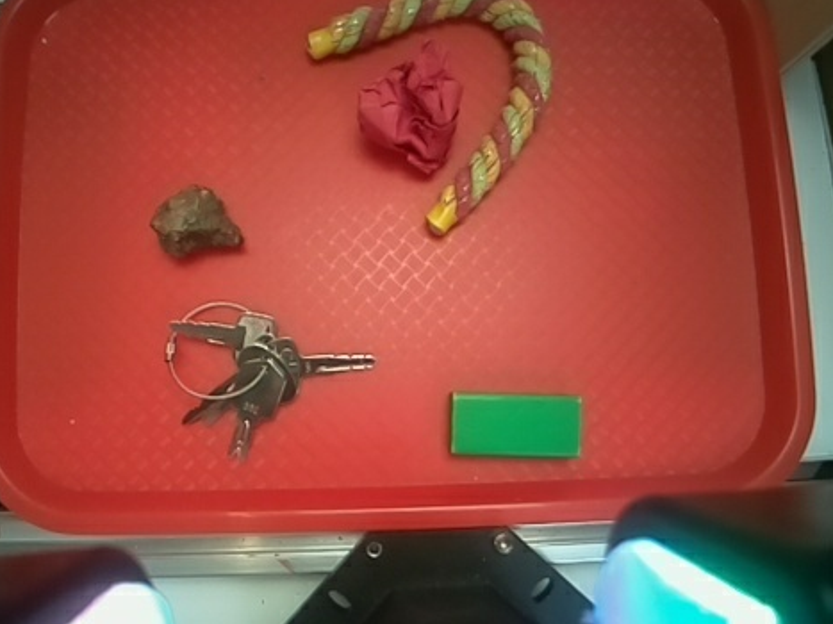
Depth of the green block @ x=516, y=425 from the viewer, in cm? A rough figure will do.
About 28 cm
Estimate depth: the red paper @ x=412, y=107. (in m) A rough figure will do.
About 0.26 m
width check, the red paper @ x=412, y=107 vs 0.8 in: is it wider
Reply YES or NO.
YES
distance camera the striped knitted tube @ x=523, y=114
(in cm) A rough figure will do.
About 28 cm
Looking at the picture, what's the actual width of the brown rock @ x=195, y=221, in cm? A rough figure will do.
About 3 cm
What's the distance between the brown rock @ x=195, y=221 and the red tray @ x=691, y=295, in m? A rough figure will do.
About 0.24 m
